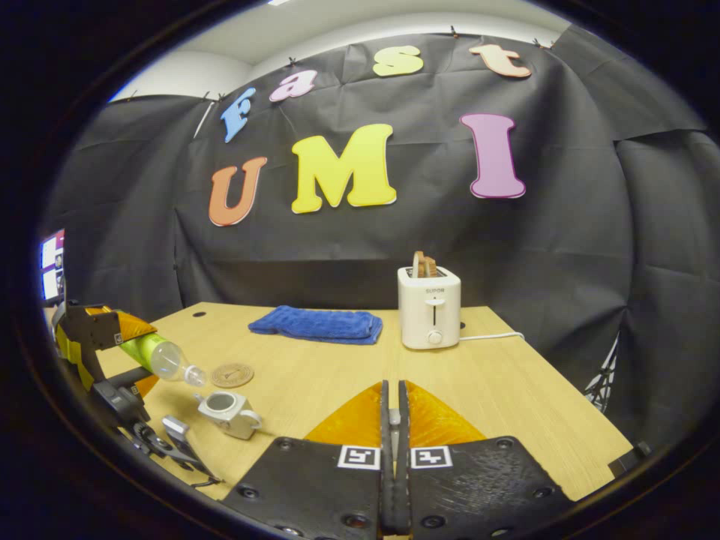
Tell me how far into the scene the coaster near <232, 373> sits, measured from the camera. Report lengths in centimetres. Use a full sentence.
Relative to the camera, the coaster near <232, 373> sits at a depth of 39.6 cm.
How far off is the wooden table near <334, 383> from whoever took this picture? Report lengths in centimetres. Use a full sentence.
In camera coordinates, the wooden table near <334, 383> has a depth of 37.7 cm.
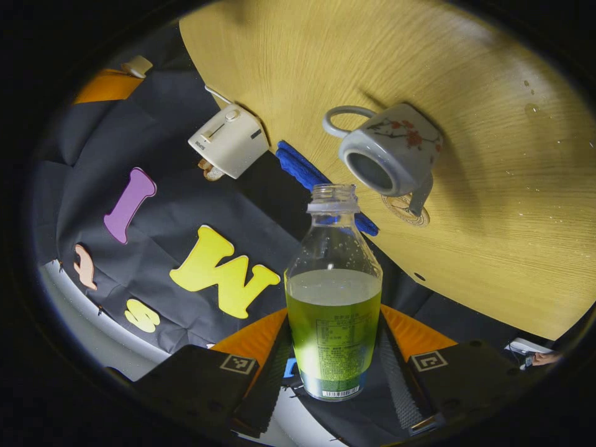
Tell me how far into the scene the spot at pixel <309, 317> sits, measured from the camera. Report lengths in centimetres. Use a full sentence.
Relative to the camera, the spot at pixel <309, 317> sits at a depth of 8.9 cm.
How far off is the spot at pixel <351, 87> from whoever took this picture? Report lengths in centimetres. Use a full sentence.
In camera coordinates, the spot at pixel <351, 87> has a depth of 13.6 cm.
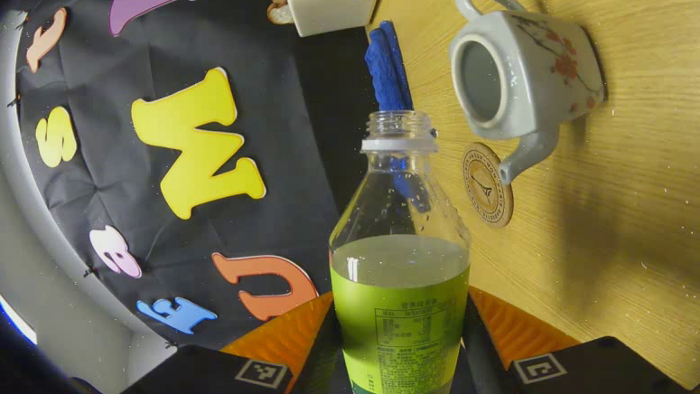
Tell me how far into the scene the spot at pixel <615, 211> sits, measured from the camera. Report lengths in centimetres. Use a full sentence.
Relative to the camera, the spot at pixel <615, 211> sits at a depth of 10.1 cm.
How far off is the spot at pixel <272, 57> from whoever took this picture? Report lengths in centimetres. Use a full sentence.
In camera coordinates, the spot at pixel <272, 57> has a depth of 52.3 cm.
